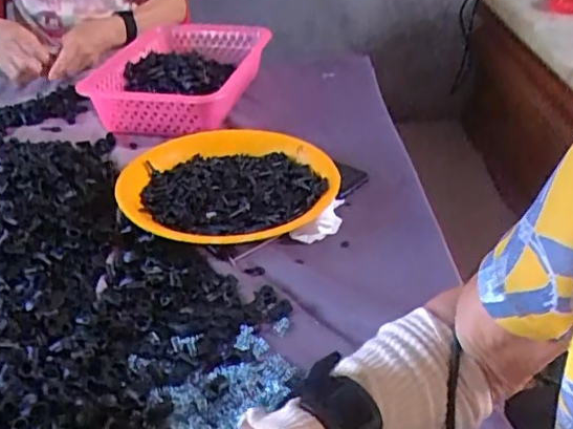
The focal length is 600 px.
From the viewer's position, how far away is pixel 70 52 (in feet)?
3.711

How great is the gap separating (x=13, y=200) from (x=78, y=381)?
0.915 ft

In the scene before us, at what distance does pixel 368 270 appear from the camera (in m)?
0.618

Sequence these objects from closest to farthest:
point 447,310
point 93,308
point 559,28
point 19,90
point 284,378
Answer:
point 447,310
point 284,378
point 93,308
point 19,90
point 559,28

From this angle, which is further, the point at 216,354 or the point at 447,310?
the point at 216,354

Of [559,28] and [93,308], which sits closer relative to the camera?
[93,308]

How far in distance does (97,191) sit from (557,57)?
1065 mm

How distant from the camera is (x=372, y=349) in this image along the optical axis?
361 mm

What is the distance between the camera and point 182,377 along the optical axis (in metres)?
0.478

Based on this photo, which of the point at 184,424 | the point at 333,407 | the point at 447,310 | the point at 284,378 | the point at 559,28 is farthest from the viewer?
the point at 559,28

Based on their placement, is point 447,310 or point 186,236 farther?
point 186,236

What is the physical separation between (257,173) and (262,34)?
39.1cm

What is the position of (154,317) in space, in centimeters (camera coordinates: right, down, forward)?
(-11.8, 9.1, 53.2)

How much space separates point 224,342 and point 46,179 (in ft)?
1.037

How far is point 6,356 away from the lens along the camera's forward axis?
459 mm

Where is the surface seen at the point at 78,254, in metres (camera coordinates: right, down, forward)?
(-0.213, 0.041, 0.610)

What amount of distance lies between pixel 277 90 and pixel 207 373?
0.757m

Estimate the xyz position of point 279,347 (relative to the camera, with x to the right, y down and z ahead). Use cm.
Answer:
(-0.6, 11.4, 51.3)

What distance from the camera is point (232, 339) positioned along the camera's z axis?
519mm

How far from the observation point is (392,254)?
636 mm

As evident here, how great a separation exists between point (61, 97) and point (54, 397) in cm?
65.8

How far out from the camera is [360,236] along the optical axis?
654 mm

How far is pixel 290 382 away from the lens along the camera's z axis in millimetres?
479
